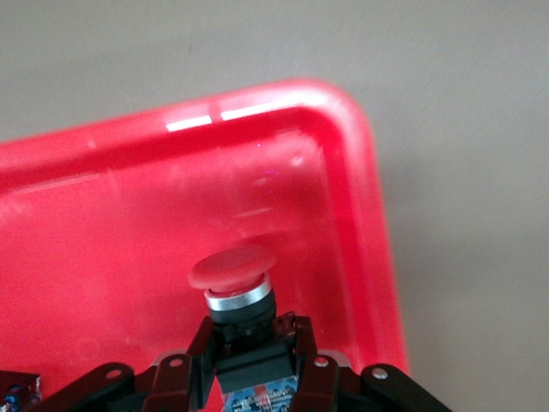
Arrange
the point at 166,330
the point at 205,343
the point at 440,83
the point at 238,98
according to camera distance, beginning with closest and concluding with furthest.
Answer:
the point at 205,343
the point at 238,98
the point at 440,83
the point at 166,330

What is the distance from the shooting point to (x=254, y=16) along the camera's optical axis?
7.35 inches

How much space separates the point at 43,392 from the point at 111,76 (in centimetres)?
21.1

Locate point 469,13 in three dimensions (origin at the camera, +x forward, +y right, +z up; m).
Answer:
(0.186, 0.109, 0.111)

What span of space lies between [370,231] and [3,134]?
22.2 cm

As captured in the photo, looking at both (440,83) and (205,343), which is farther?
(440,83)

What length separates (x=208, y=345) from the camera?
0.135 meters

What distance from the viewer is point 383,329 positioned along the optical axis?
19.0 centimetres

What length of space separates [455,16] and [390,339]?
0.188 metres

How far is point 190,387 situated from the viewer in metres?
0.098

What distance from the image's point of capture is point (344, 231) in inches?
7.72

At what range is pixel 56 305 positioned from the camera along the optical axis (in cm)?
21.2

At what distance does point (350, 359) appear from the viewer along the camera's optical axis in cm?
21.7

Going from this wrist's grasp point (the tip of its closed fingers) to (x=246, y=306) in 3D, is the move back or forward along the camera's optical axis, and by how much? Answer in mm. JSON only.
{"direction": "back", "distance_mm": 23}

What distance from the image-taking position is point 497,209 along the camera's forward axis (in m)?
0.203

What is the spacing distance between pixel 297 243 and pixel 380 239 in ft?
0.166

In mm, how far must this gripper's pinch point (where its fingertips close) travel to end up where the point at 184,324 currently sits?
71

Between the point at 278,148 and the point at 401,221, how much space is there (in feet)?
0.290

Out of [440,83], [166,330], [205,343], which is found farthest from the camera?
[166,330]

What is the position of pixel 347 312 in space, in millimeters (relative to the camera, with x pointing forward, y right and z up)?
(213, 45, -65)

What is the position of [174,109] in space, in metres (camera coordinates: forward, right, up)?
(0.167, -0.052, 0.051)

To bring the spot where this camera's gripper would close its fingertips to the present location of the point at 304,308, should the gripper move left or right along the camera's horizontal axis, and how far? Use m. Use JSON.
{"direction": "right", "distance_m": 0.028}

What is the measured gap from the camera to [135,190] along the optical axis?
0.200m

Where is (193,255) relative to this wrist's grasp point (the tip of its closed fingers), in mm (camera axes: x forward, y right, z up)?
(42, -42, 34)

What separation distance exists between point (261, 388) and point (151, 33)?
0.637 ft
